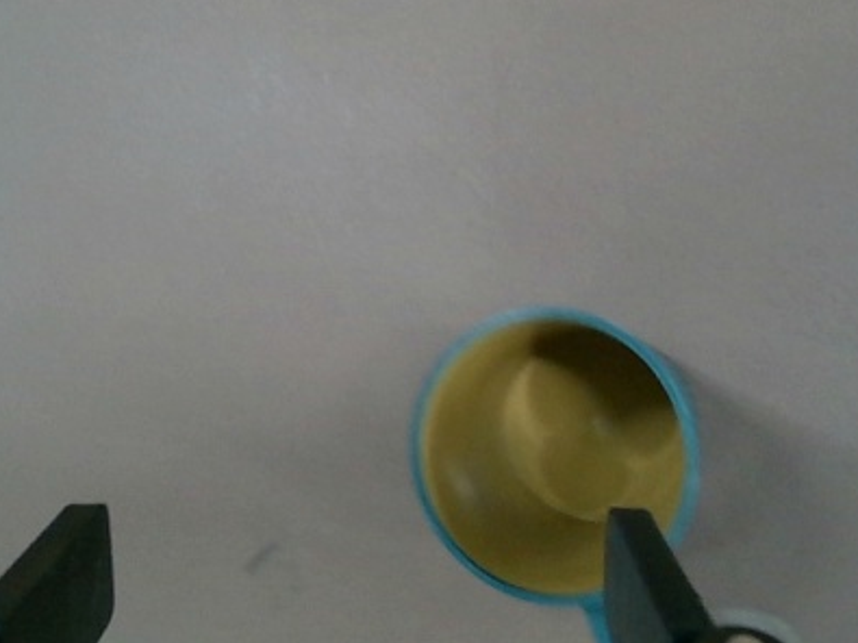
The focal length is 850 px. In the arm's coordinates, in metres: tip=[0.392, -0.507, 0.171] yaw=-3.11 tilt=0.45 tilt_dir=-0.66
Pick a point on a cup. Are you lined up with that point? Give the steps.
Cup: at (550, 418)
Where the gripper would land: (547, 477)
Gap right in the image ≈ 0.003 m
Gap up in the image ≈ 0.023 m
Image right, in the arm's axes = (cos(yaw), sin(yaw)) = (cos(-3.11), sin(-3.11)) = (-1.000, -0.032)
Image up, in the arm's axes = (-sin(yaw), cos(yaw)) = (0.032, -1.000)
Move = gap right × image right + gap up × image up = 0.003 × (-1.000, -0.032) + 0.023 × (0.032, -1.000) = (-0.002, -0.023) m
Target = tip + move = (0.392, -0.507) + (-0.002, -0.023) = (0.390, -0.530) m
Distance to move = √((-0.002)² + (-0.023)²) = 0.023 m
Lined up (within 0.02 m)? 0.023 ≥ 0.02, so no
